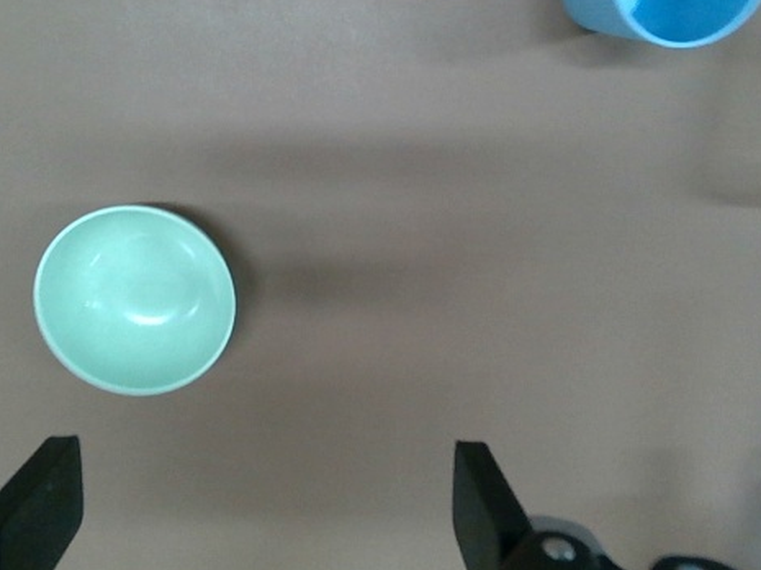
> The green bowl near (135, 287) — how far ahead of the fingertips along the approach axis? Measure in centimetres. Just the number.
30.8
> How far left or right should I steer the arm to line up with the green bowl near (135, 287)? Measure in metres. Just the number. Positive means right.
-0.120
